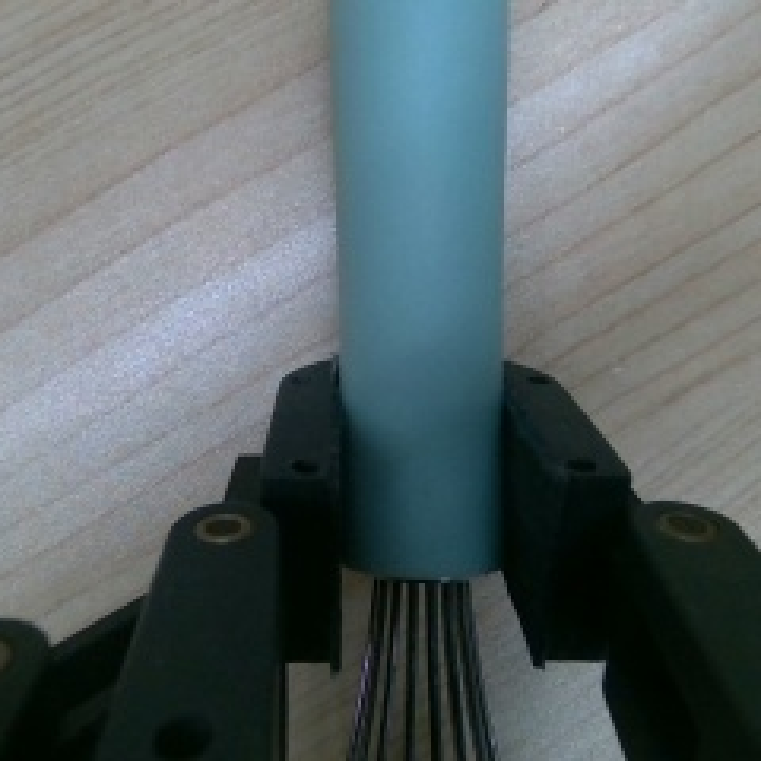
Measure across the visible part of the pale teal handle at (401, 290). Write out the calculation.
Actual size ≈ 1.8 cm
Edges: (344, 290), (499, 290)
Size in pixels = 499 - 344 = 155 px
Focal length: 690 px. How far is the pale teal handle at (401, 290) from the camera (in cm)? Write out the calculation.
Depth = focal length * actual size / size in pixels = 690 * 1.8 / 155 = 8.0 cm
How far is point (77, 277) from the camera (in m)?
0.112
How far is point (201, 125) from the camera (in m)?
0.111
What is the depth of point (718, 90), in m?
0.110
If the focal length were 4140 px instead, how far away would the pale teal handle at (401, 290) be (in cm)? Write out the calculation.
Depth = focal length * actual size / size in pixels = 4140 * 1.8 / 155 = 48.1 cm
